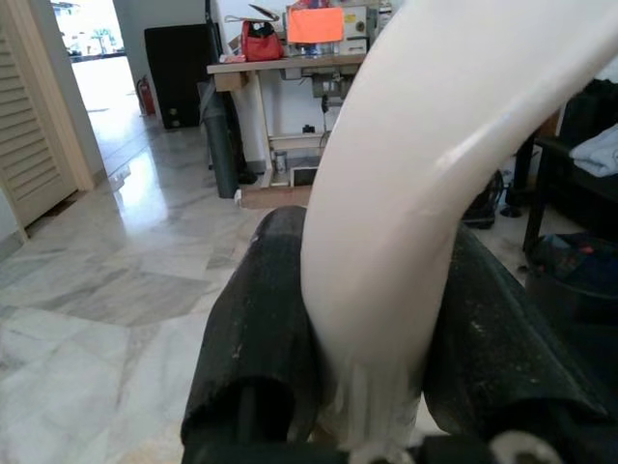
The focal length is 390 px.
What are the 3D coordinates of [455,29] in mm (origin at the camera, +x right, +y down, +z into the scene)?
(24, -31, 63)

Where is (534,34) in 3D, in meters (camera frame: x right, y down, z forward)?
(0.033, -0.028, 0.057)

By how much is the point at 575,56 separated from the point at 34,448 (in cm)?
126.2

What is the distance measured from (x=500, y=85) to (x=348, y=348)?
0.150ft

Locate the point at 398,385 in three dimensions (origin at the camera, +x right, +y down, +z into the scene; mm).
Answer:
(15, 26, 64)

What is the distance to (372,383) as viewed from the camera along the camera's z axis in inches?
2.44

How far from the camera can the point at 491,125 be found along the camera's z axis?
0.06 meters

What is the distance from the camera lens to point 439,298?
5.9cm

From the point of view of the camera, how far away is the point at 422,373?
0.216 feet

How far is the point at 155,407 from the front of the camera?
102.5cm

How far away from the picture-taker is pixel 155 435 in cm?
95.5

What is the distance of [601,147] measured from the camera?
3.741 ft

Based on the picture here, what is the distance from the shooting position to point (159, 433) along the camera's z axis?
960 mm

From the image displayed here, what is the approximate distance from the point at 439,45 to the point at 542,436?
6.8 centimetres

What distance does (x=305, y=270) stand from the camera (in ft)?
0.20

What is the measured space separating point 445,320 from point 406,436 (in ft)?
0.10

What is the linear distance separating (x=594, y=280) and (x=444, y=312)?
1152mm
